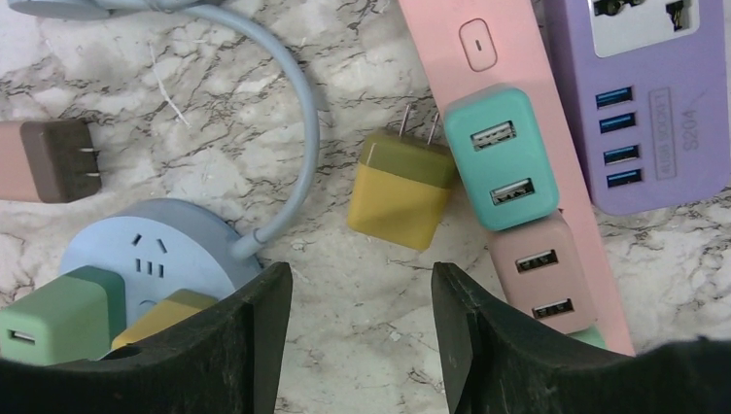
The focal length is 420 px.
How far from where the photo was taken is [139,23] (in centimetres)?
20.8

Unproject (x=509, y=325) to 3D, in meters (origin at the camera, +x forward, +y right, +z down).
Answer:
(0.087, 0.030, 0.025)

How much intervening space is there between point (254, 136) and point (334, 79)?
5.0 centimetres

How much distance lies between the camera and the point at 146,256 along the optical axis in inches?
8.34

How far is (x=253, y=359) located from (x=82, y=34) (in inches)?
7.98

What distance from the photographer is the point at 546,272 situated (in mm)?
129

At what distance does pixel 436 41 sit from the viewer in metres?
0.159

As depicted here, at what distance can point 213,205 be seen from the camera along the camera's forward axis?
229mm

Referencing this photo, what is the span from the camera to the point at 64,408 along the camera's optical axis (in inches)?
1.78

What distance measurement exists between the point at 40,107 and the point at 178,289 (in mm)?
125

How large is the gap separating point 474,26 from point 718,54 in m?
0.084

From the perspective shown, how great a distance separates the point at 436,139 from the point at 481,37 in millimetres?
53

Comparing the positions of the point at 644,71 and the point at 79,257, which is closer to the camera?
the point at 644,71

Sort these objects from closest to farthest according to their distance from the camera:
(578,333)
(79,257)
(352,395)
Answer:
1. (578,333)
2. (79,257)
3. (352,395)

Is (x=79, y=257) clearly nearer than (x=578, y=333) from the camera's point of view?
No

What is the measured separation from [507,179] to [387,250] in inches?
4.08

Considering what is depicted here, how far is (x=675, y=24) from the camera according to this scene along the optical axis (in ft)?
0.461

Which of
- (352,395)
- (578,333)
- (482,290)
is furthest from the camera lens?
(352,395)

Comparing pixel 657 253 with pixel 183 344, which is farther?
pixel 657 253

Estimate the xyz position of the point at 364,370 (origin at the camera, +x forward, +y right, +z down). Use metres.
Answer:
(0.242, -0.001, 0.095)

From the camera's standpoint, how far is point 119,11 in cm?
20.8

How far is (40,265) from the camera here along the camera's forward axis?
265 millimetres

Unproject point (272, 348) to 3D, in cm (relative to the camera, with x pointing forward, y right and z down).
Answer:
(12.0, -2.7, 4.0)
